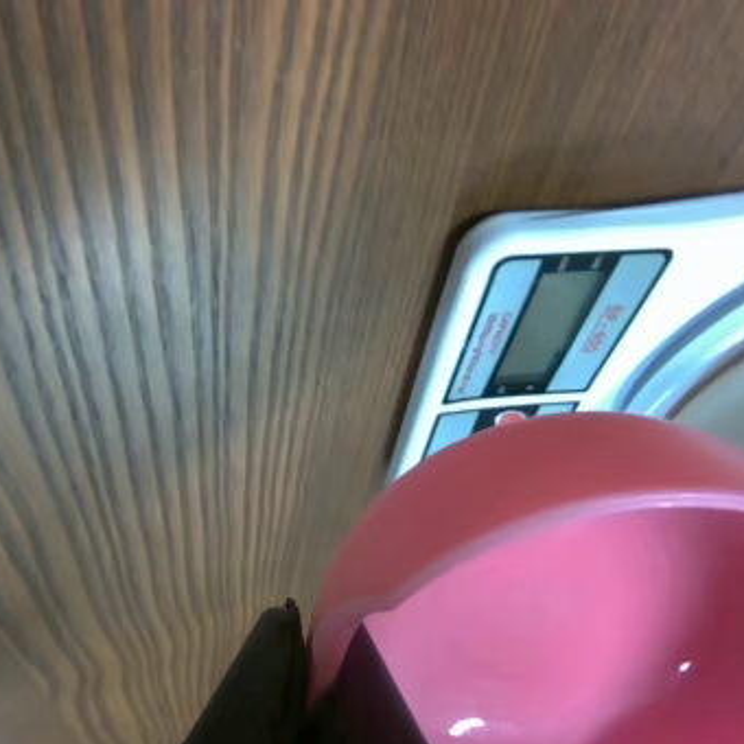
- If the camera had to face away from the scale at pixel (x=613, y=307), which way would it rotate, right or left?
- Left.
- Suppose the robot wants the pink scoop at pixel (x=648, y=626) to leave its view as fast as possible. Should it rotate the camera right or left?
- Left.
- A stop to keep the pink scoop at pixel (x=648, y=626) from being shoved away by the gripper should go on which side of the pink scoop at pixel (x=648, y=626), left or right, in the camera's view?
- Right.
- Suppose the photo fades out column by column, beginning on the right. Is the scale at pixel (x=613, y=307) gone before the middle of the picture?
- Yes.
